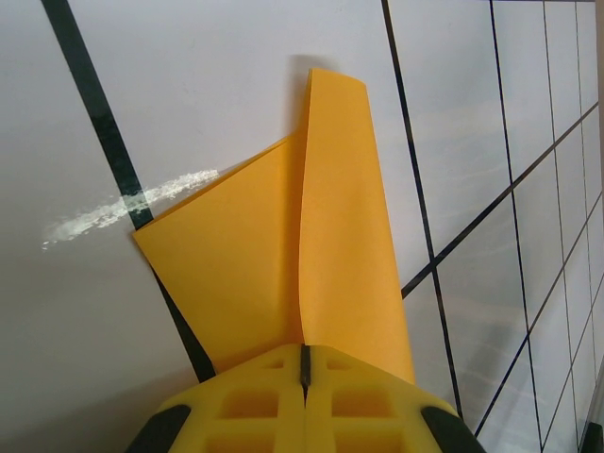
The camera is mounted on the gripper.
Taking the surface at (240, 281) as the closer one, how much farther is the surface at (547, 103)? It's 17.8 centimeters deeper.
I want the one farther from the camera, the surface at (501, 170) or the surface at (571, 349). That's the surface at (571, 349).
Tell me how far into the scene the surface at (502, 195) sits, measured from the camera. About 20.1 centimeters from the camera.
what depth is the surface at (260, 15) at Looks like 8.8 centimeters.
